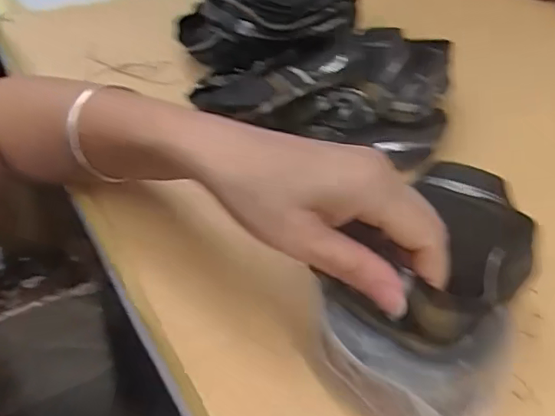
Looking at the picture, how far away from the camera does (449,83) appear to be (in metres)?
0.469

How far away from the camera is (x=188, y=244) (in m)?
0.370

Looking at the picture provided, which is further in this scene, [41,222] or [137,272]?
[41,222]

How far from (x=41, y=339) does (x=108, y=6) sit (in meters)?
0.347

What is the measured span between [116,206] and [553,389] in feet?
1.006

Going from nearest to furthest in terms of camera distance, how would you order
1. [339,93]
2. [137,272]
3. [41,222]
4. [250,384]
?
[250,384] < [137,272] < [339,93] < [41,222]

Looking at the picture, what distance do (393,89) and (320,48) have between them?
7.4 centimetres

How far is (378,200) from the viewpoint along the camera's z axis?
0.245m

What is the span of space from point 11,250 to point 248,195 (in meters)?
0.711

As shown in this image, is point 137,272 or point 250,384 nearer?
point 250,384

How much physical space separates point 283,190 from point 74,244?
0.708 metres

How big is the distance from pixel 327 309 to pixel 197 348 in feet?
0.282

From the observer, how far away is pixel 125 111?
0.313 meters

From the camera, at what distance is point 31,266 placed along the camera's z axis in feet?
2.857

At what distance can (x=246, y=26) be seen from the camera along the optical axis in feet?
1.518

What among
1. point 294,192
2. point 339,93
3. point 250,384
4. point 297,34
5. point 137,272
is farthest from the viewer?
point 297,34

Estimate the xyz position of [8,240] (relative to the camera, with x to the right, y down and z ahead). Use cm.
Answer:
(-40.2, 4.7, 83.8)

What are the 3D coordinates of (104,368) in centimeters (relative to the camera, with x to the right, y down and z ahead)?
(-17.4, 16.1, 56.7)

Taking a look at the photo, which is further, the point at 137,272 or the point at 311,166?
the point at 137,272

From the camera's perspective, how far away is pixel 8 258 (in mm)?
852

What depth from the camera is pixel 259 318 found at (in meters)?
0.331

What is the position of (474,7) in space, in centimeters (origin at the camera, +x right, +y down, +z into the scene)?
(26.8, -27.4, 70.2)

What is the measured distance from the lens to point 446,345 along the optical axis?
0.835 feet
